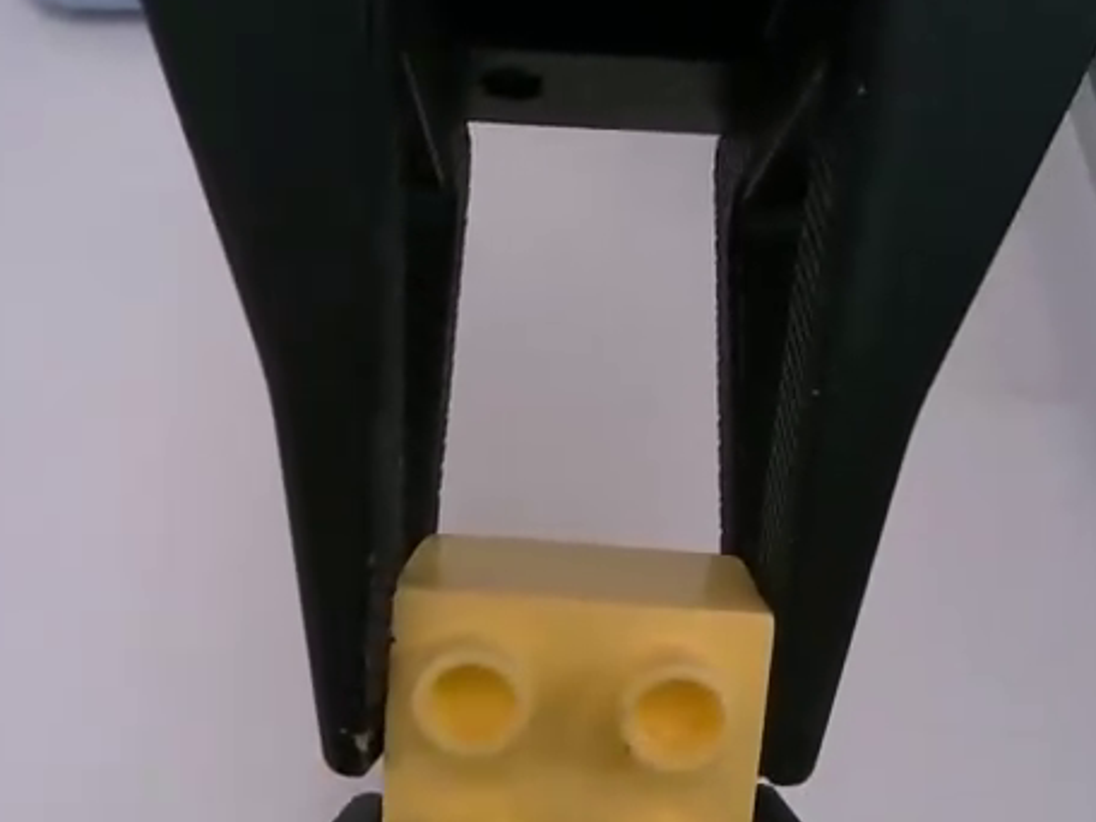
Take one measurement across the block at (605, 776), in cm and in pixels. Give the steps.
Real size ≈ 3.0 cm
Edges: (384, 754), (753, 791)
Size in pixels = sqrt((753 - 384)^2 + (791 - 754)^2) = 371 px
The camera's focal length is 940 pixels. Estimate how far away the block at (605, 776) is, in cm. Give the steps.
Depth = focal length * real size / size in pixels = 940 * 3.0 / 371 = 7.6 cm
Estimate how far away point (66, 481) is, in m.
0.318
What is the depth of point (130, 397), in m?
0.332
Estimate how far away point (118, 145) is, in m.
0.378
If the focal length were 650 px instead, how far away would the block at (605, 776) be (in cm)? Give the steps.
Depth = focal length * real size / size in pixels = 650 * 3.0 / 371 = 5.3 cm
